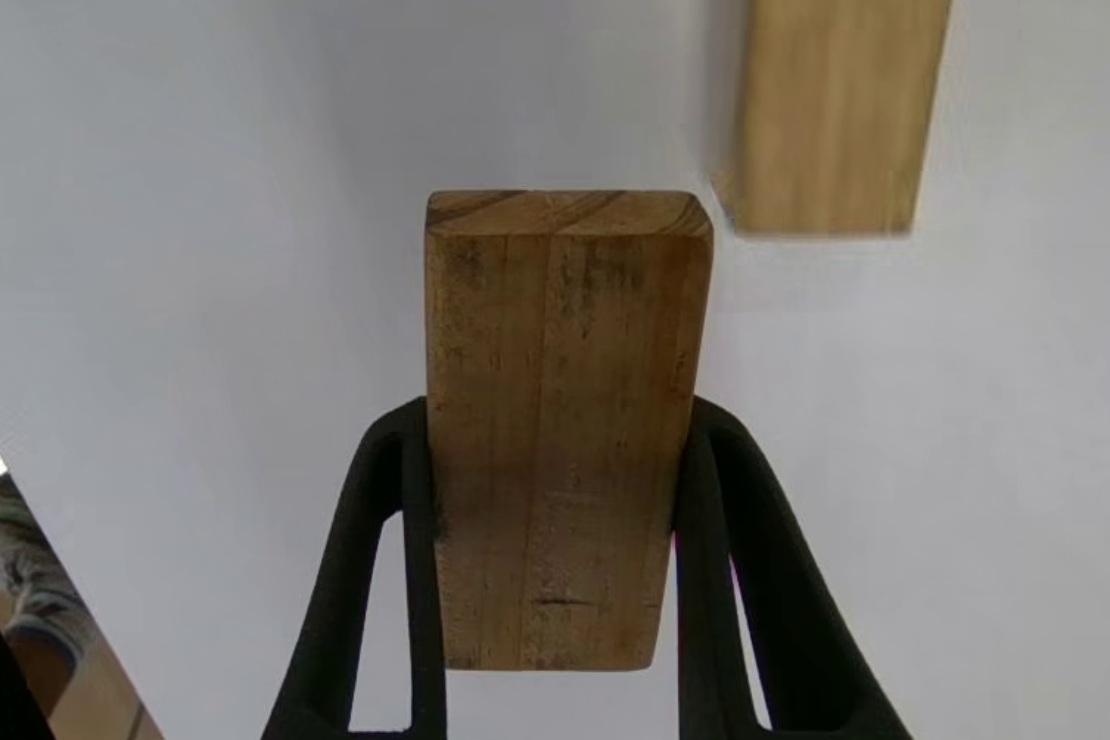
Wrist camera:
Is the rectangular block seen at column 553, row 438's width bigger than 0.08 meters? Return JSON. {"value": false}
distance camera the rectangular block seen at column 553, row 438
Use m. Return JSON. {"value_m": 0.119}
How far is the table seen at column 1054, row 525 from where the picture was taken (m)? Return JSON. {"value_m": 0.254}
